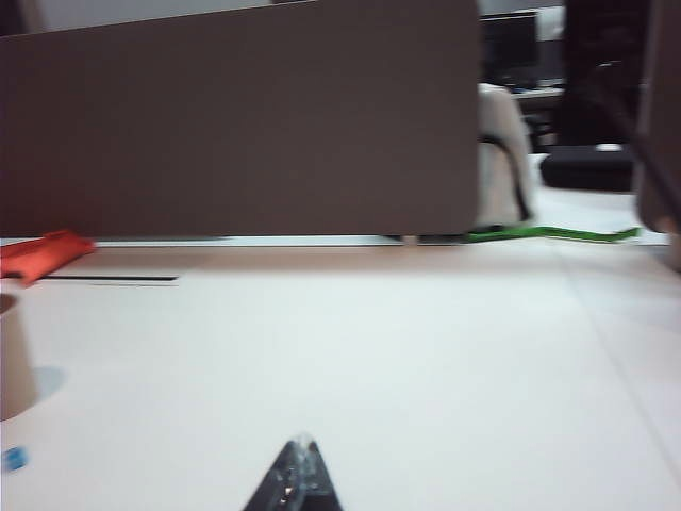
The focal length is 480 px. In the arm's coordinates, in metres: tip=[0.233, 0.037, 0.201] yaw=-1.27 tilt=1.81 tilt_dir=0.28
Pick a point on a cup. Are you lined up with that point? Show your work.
Cup: at (14, 362)
Where the gripper would land if it went straight down: below the picture
Gap right in the picture: about -0.288 m
Gap up in the picture: about 0.280 m
Picture right, in the arm's axes = (cos(yaw), sin(yaw)) = (cos(-1.27), sin(-1.27)) = (0.296, -0.955)
Picture up, in the arm's axes = (-sin(yaw), cos(yaw)) = (0.955, 0.296)
Move = gap right * picture right + gap up * picture up = -0.288 * (0.296, -0.955) + 0.280 * (0.955, 0.296) = (0.182, 0.358) m
Target = tip + move = (0.233, 0.037) + (0.182, 0.358) = (0.415, 0.395) m
Length of the move = sqrt(0.182^2 + 0.358^2) = 0.402 m
Lined up (within 0.02 m)? 0.402 >= 0.02, so no
